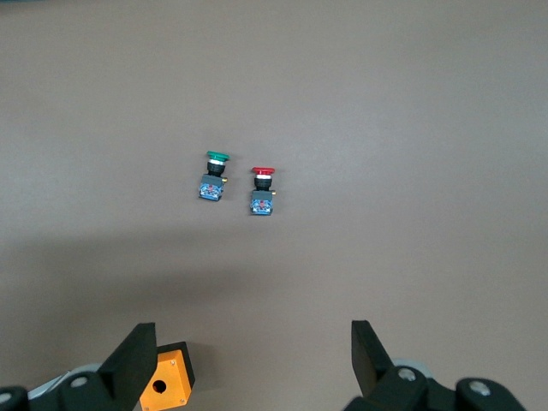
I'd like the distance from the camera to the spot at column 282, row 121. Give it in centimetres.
56.4 centimetres.
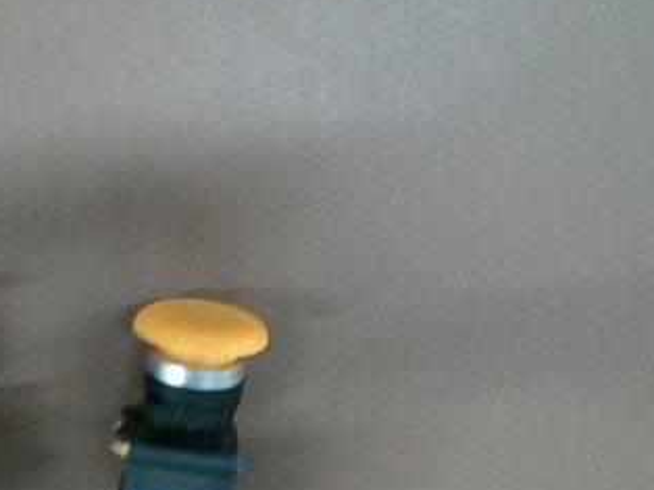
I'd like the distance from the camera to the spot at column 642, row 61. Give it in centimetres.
26.4 centimetres.
